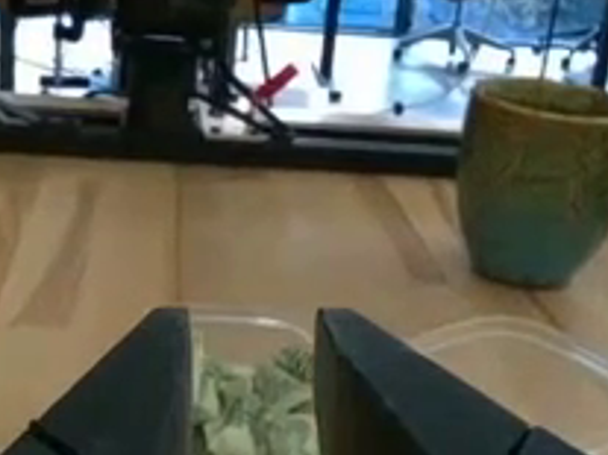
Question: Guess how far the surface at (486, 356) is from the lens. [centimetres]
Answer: 51.6cm.

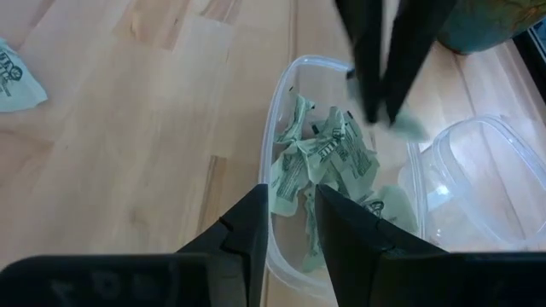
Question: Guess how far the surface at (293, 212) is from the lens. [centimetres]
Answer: 17.6cm.

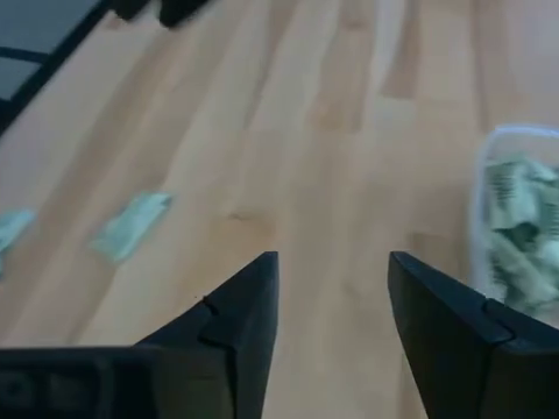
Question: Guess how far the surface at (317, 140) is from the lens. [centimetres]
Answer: 29.4cm.

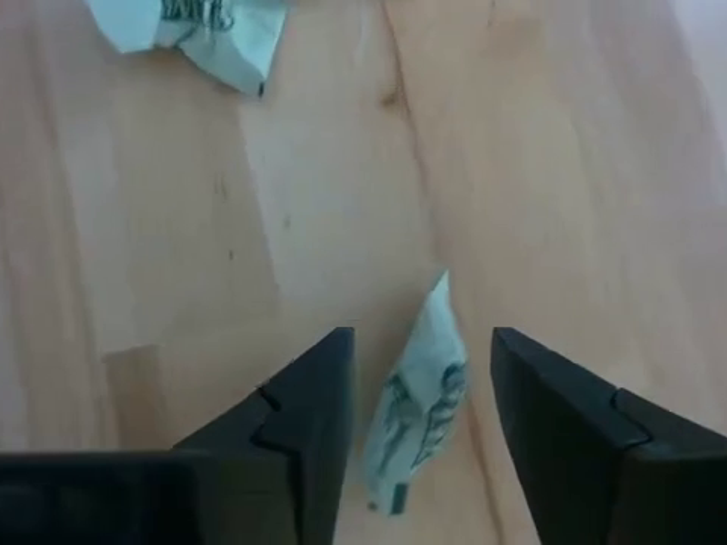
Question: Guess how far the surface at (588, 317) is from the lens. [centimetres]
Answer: 12.8cm.

